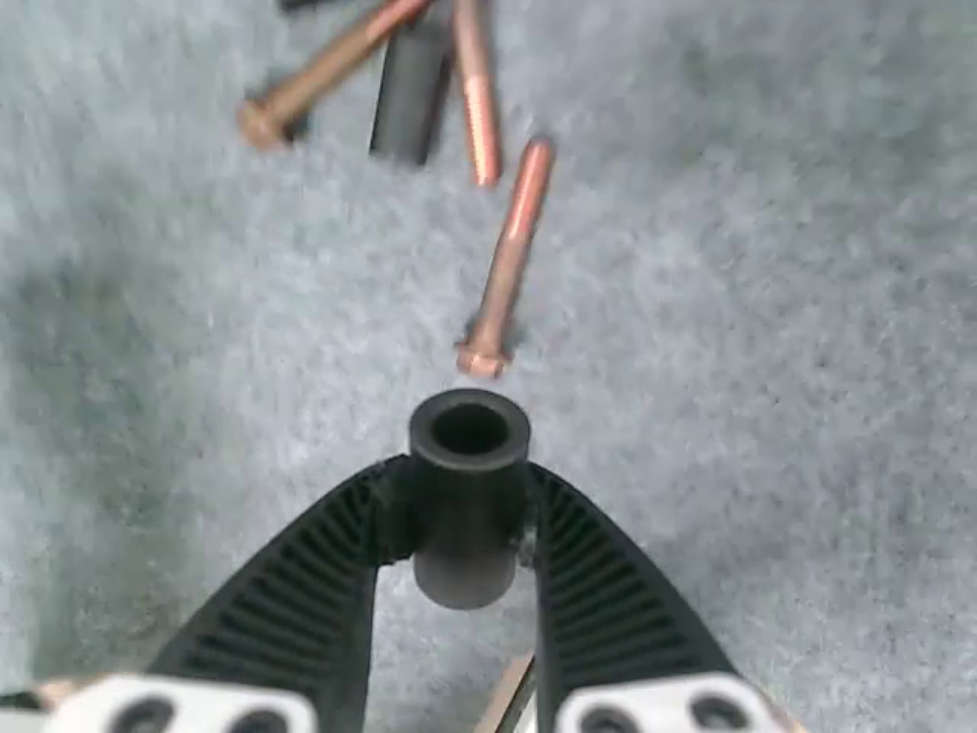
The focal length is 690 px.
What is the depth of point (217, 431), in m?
0.254
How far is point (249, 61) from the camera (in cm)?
21.9
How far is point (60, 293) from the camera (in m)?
0.244
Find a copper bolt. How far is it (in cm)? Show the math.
Pixel: (480, 355)
Endpoints: (478, 376), (530, 141)
Size in the image = √((530 − 478)² + (376 − 141)²) = 241 px
Physical size ≈ 7.6 cm
Depth = focal length × physical size ÷ size in the image = 690 × 7.6 ÷ 241 = 21.8 cm
